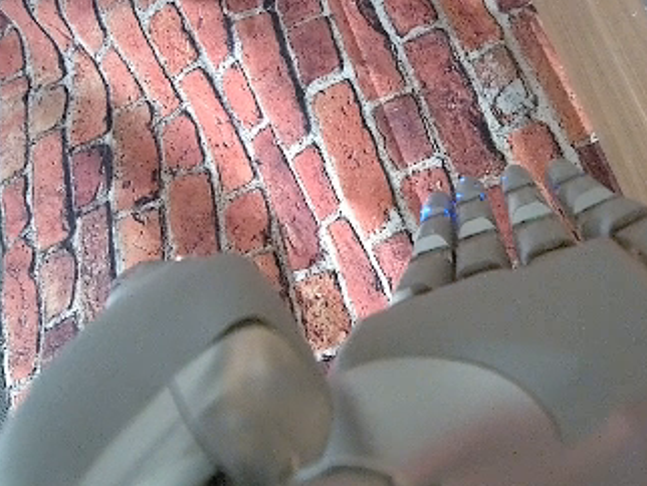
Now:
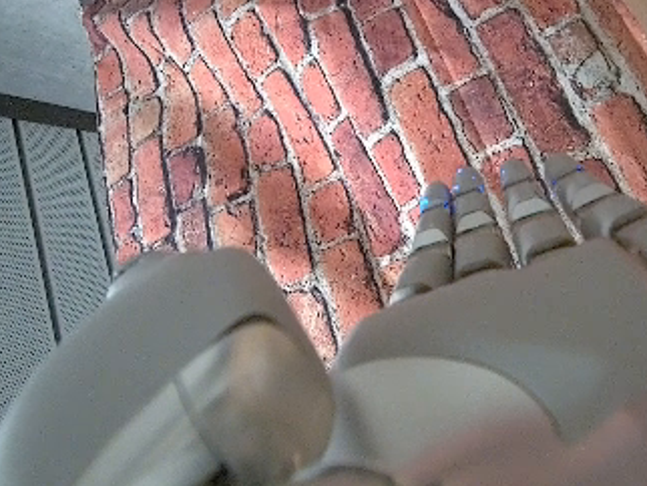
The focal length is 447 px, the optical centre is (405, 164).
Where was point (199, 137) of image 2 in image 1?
[108, 134]
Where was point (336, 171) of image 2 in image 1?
[256, 179]
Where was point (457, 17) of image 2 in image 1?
[385, 32]
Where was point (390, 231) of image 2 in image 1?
[309, 245]
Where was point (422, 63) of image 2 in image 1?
[348, 76]
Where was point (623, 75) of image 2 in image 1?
[540, 103]
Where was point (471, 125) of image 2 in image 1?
[393, 143]
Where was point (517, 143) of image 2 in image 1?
[436, 164]
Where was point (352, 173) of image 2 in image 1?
[272, 183]
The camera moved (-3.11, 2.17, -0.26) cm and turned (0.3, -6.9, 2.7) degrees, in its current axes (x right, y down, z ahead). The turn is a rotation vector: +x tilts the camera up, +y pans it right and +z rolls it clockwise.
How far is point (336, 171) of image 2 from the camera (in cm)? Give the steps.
In image 1: (256, 179)
Lens distortion: small
Without the rotation = (256, 179) rotated by (-0.3, 6.9, -2.7) degrees = (315, 186)
Shift in x = 315 − 336 = -21 px
Pixels from centre = 315 − 405 = -90 px
Depth = (focal length × move right − pixels from centre × move ahead) / shift = (447 × (-3.11) − (-90) × (-0.26)) / (-21) = (-1390.17 − 23.4) / (-21) = -1413.57 / (-21) = 67.3 cm
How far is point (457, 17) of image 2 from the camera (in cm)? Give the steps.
In image 1: (385, 32)
Lens distortion: small, but non-square pixels can throw off triangulation
Depth by eye ≈ 59.6 cm
